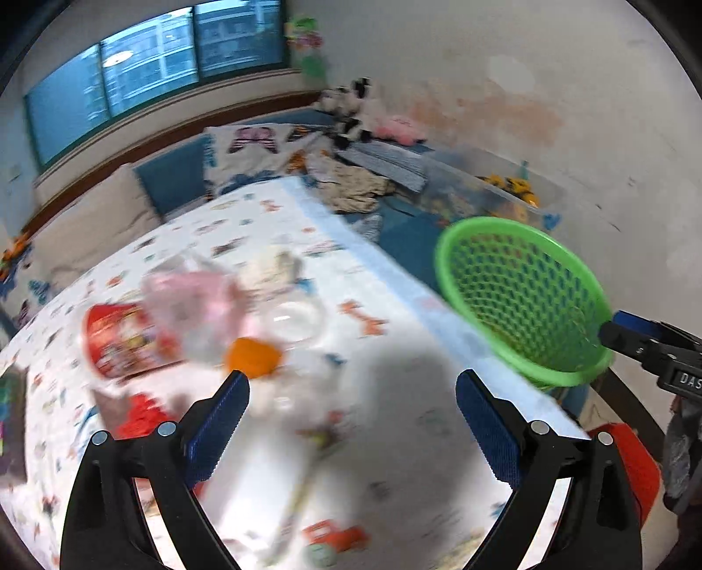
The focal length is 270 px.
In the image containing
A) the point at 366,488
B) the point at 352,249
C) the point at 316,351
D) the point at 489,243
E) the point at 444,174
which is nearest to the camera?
the point at 366,488

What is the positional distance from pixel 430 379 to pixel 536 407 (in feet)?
0.331

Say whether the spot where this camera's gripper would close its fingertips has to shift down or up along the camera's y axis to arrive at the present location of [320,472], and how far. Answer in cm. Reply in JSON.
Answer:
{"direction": "down", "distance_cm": 8.7}

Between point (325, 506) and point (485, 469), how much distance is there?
11.7 centimetres

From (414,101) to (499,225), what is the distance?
3.158ft

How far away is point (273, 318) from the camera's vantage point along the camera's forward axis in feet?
0.847

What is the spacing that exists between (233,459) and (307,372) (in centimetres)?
9.6

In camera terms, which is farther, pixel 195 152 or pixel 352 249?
pixel 195 152

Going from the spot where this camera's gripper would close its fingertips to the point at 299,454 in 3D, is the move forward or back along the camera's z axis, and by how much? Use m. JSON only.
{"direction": "forward", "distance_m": 0.040}

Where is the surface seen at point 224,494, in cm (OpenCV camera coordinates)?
(-9.2, 14.4, 14.4)

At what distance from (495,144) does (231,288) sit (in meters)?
1.001

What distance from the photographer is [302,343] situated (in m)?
0.237

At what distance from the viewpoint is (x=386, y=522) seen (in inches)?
5.24

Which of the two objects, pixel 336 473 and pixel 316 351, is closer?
pixel 336 473

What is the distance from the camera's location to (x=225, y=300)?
0.225 metres

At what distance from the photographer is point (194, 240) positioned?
370 mm

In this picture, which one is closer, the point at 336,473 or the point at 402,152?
the point at 336,473

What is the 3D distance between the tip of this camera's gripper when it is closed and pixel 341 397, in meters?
0.083

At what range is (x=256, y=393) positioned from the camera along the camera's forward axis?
20.4 centimetres

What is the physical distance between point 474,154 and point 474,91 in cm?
26.3

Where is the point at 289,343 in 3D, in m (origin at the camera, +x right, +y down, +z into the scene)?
(-0.055, 0.040, 0.238)

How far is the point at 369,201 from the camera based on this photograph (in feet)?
3.159

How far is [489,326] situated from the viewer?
482 millimetres

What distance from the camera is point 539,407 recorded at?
0.572ft

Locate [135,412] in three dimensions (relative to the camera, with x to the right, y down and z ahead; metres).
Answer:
(-0.153, 0.081, 0.135)

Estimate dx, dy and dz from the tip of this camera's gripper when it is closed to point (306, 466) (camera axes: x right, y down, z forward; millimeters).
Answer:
(-31, 84, 33)

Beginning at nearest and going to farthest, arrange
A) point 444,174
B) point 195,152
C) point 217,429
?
point 217,429
point 444,174
point 195,152
